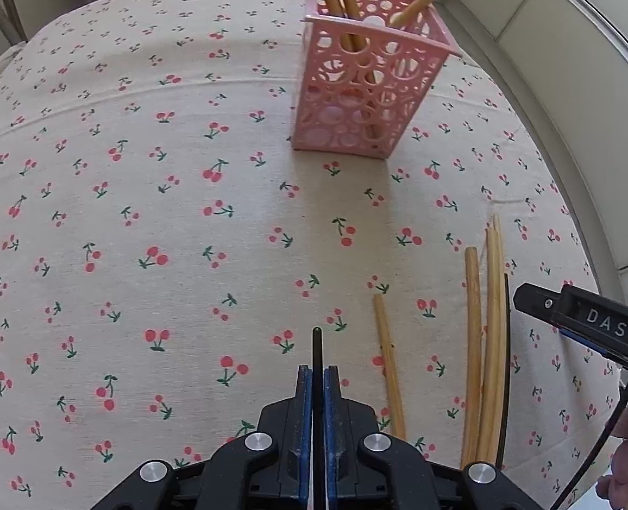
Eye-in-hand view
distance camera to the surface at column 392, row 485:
0.056m
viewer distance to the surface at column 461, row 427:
0.165m
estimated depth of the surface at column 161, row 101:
0.215m
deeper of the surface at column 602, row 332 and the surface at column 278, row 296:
the surface at column 278, row 296
